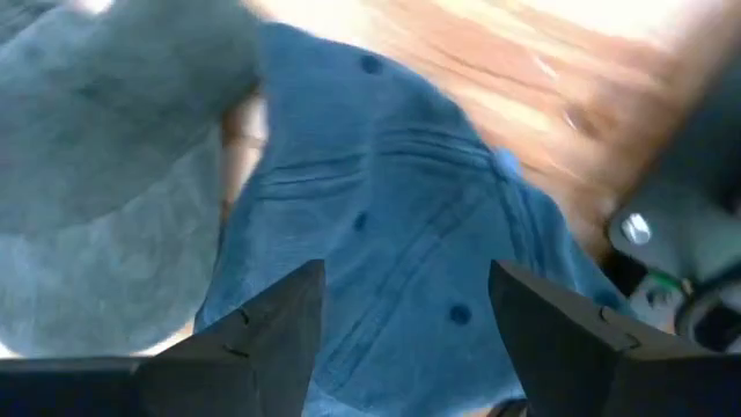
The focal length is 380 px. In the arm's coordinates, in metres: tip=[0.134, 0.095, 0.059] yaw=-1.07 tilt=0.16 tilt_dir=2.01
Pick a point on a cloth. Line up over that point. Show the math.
Cloth: pixel (382, 195)
Where the gripper would land: (425, 195)
Gap right in the picture ≈ -0.020 m
Gap up in the picture ≈ -0.001 m
Picture right, in the arm's axes = (cos(yaw), sin(yaw)) = (cos(-1.07), sin(-1.07)) = (0.480, -0.877)
Picture up, in the arm's axes = (-sin(yaw), cos(yaw)) = (0.877, 0.480)
Move = gap right · picture right + gap up · picture up = -0.020 · (0.480, -0.877) + (-0.001) · (0.877, 0.480) = (-0.010, 0.017) m
New position = tip + move = (0.134, 0.095) + (-0.010, 0.017) = (0.124, 0.112) m
Distance to move = √((-0.010)² + 0.017²) = 0.01972 m
Already lined up (within 0.02 m)? 0.01972 < 0.02, so yes
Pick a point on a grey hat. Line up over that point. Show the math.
Grey hat: pixel (124, 79)
Where the gripper would land: (425, 195)
Gap right in the picture ≈ -0.152 m
Gap up in the picture ≈ 0.051 m
Picture right, in the arm's axes = (cos(yaw), sin(yaw)) = (cos(-1.07), sin(-1.07)) = (0.480, -0.877)
Picture up, in the arm's axes = (-sin(yaw), cos(yaw)) = (0.877, 0.480)
Move = gap right · picture right + gap up · picture up = -0.152 · (0.480, -0.877) + 0.051 · (0.877, 0.480) = (-0.028, 0.158) m
New position = tip + move = (0.134, 0.095) + (-0.028, 0.158) = (0.106, 0.253) m
Distance to move = √((-0.028)² + 0.158²) = 0.160 m
Already lined up (within 0.02 m)? 0.160 ≥ 0.02, so no
